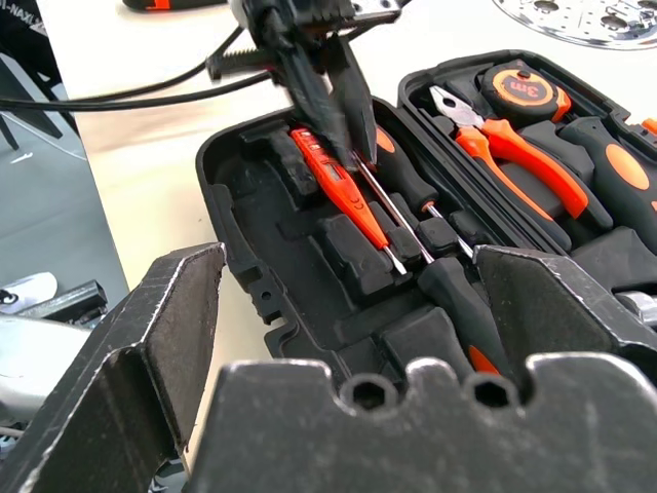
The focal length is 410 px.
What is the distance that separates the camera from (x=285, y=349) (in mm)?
184

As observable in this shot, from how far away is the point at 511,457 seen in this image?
4.0 cm

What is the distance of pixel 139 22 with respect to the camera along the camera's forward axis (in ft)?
1.295

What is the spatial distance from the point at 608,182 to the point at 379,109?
0.495 ft

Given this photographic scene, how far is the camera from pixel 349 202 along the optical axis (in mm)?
234

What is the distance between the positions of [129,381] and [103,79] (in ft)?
1.187

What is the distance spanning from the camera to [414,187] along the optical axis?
9.59 inches

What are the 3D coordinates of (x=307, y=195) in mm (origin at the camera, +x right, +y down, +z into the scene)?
(-9, -30, 246)

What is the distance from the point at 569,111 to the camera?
11.69 inches

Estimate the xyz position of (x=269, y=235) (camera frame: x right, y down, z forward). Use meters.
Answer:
(-0.031, -0.006, 0.240)

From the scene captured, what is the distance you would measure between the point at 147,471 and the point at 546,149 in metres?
0.281

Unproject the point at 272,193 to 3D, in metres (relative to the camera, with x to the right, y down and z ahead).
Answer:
(-0.032, -0.033, 0.259)

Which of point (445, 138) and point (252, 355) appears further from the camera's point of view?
point (445, 138)

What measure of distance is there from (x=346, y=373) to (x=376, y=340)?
0.024 meters

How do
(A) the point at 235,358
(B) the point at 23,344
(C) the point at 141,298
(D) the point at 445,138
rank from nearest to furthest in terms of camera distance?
(C) the point at 141,298
(A) the point at 235,358
(D) the point at 445,138
(B) the point at 23,344

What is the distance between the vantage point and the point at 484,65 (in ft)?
1.039

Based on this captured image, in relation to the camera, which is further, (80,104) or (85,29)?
(85,29)

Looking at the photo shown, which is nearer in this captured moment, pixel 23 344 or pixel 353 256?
pixel 353 256

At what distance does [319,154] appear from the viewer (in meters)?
0.255

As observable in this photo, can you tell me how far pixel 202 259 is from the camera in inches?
3.44

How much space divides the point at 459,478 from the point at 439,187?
0.730 feet

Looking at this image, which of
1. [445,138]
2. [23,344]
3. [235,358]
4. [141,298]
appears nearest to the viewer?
[141,298]

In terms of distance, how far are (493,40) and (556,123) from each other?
0.469 ft
